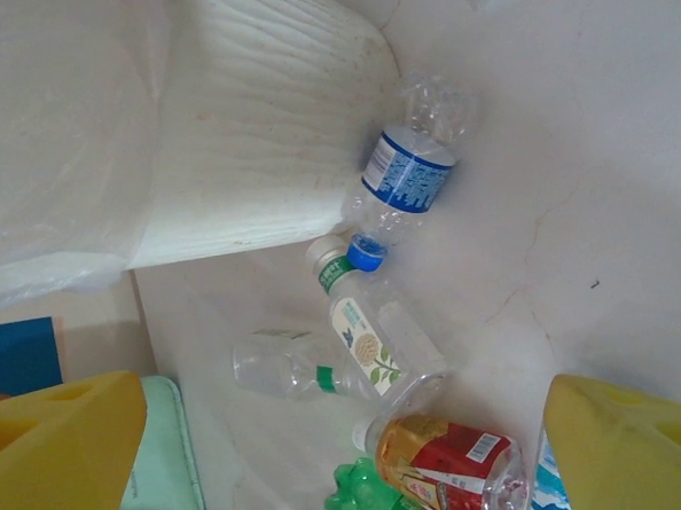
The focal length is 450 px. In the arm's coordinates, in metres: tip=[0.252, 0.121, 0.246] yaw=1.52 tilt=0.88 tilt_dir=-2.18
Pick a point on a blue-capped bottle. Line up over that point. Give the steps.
Blue-capped bottle: at (414, 157)
Spot straight below the gripper: (638, 282)
Gap right in the image ≈ -0.119 m
Gap up in the image ≈ 0.077 m
Image right, in the arm's axes = (cos(yaw), sin(yaw)) = (cos(1.52), sin(1.52)) = (0.051, 0.999)
Image up, in the arm's axes = (-sin(yaw), cos(yaw)) = (-0.999, 0.051)
Move = gap right × image right + gap up × image up = -0.119 × (0.051, 0.999) + 0.077 × (-0.999, 0.051) = (-0.083, -0.115) m
New position = tip + move = (0.252, 0.121) + (-0.083, -0.115) = (0.169, 0.006) m
Length of the move = √((-0.083)² + (-0.115)²) = 0.142 m
Lined up already (within 0.02 m)? 0.142 ≥ 0.02, so no
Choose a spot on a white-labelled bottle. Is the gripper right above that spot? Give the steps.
White-labelled bottle: at (297, 366)
Spot straight below the gripper: (638, 282)
Gap right in the image ≈ -0.253 m
Gap up in the image ≈ -0.100 m
Image right, in the arm's axes = (cos(yaw), sin(yaw)) = (cos(1.52), sin(1.52)) = (0.051, 0.999)
Image up, in the arm's axes = (-sin(yaw), cos(yaw)) = (-0.999, 0.051)
Move = gap right × image right + gap up × image up = -0.253 × (0.051, 0.999) + (-0.100) × (-0.999, 0.051) = (0.087, -0.258) m
New position = tip + move = (0.252, 0.121) + (0.087, -0.258) = (0.339, -0.137) m
Length of the move = √(0.087² + (-0.258)²) = 0.272 m
Lined up (within 0.02 m)? 0.272 ≥ 0.02, so no
